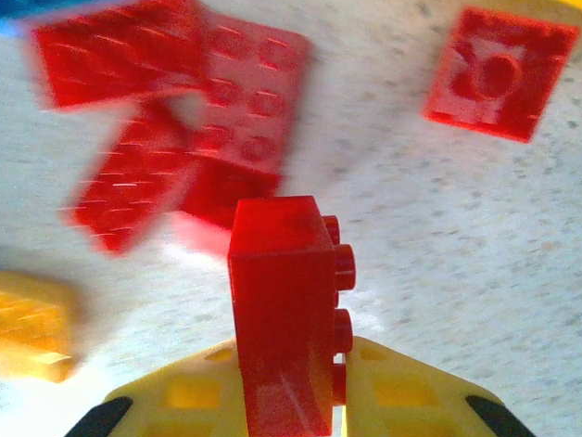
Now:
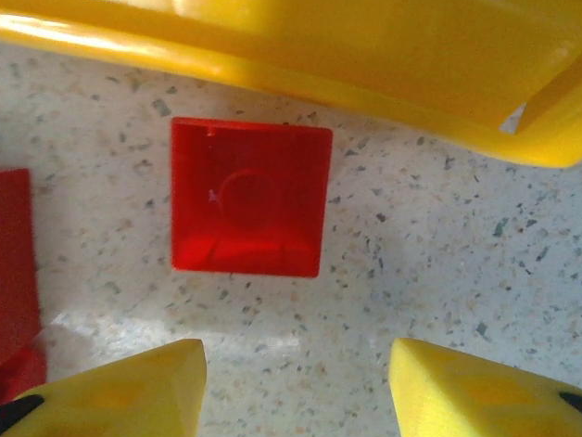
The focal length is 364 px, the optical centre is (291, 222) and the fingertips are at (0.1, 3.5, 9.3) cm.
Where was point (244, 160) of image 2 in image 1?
[502, 46]
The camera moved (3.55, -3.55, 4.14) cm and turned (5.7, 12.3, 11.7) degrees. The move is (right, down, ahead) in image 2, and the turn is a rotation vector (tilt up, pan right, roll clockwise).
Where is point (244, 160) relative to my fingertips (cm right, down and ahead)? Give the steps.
In image 1: (502, 46)
Lens distortion: small
Without the rotation = (502, 46) rotated by (-5.7, -12.3, -11.7) degrees = (371, 74)
Disparity in x = 371 - 244 = 127 px
Pixels from centre = 371 - 291 = 80 px
Depth = (focal length * move right - pixels from centre * move ahead) / disparity = (364 * 3.55 - 80 * 4.14) / 127 = (1292.2 - 331.2) / 127 = 961 / 127 = 7.6 cm
Right of the camera = (x - centre x) * depth / focal length = (244 - 291) * 7.6 / 364 = -1.0 cm
Down from the camera = (y - centre y) * depth / focal length = (160 - 222) * 7.6 / 364 = -1.3 cm
From the fingertips = (right, down, depth) - fingertips = (-1.0, -1.3, 7.6) - (0.1, 3.5, 9.3) = (-1.1, -4.8, -1.7) cm
Between the fingers? no
